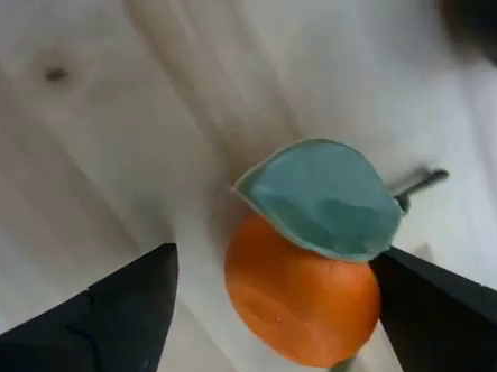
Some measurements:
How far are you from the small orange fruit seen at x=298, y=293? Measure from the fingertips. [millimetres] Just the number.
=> 24
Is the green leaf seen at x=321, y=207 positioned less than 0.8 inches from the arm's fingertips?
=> no
